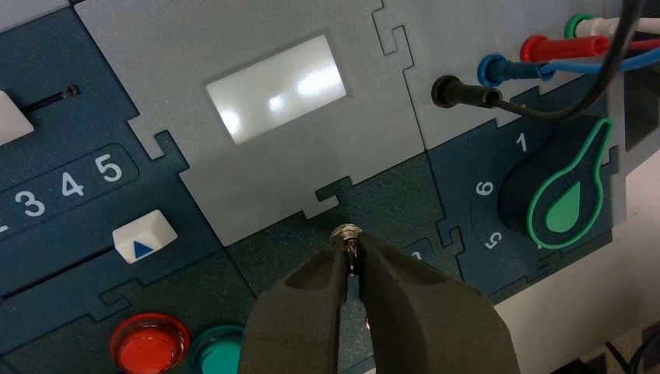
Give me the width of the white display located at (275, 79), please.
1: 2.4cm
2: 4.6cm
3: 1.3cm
1: 2.4cm
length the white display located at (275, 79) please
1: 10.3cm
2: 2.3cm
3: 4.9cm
3: 4.9cm
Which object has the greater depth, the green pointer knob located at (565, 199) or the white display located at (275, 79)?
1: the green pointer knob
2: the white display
1: the green pointer knob
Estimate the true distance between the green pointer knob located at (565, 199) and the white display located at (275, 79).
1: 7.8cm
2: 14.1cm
2: 14.1cm
